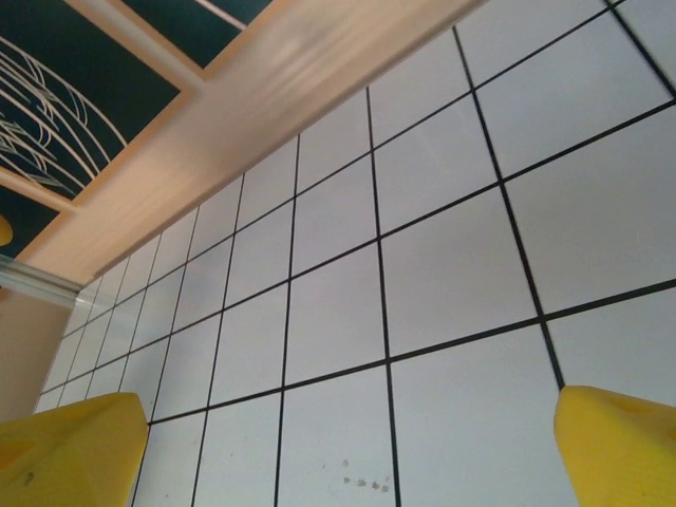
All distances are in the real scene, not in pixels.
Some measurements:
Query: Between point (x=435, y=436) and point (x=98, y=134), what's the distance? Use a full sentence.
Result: The vector from point (x=435, y=436) to point (x=98, y=134) has a length of 0.553 metres.
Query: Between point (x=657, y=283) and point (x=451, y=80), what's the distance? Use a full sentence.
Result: The vector from point (x=657, y=283) to point (x=451, y=80) has a length of 0.236 metres.
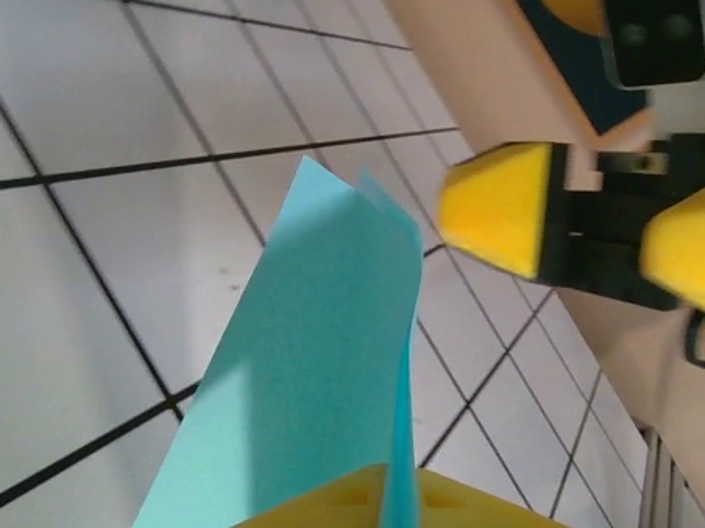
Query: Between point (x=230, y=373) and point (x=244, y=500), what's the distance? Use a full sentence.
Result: The vector from point (x=230, y=373) to point (x=244, y=500) has a length of 0.023 metres.
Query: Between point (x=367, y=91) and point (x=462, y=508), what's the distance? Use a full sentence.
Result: The vector from point (x=367, y=91) to point (x=462, y=508) has a length of 0.485 metres.
